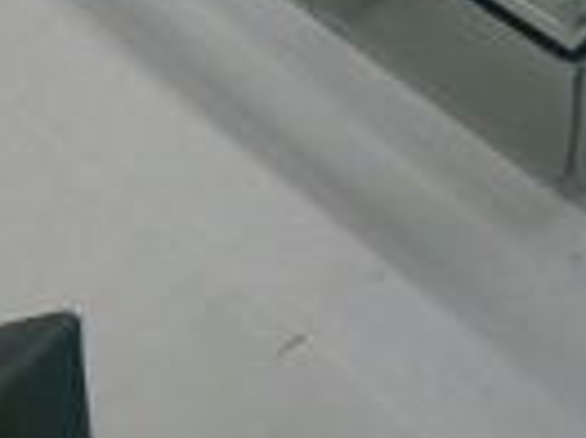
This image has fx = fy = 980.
> Distance of the point at 60,261 from the lens in cm?
It's roughly 18.1 centimeters from the lens.
> The point at 507,417 is how far from the camera in cm?
It's 15.0 centimeters away.
> Which is nearest the camera out of the point at 400,319 and the point at 55,185?
The point at 400,319 is in front.
> How much more depth does the point at 185,78 have than the point at 149,400 in cm?
Just about 3.3 centimeters.
> Camera-to-point at 82,46 range in cm?
Close to 20.7 centimeters.
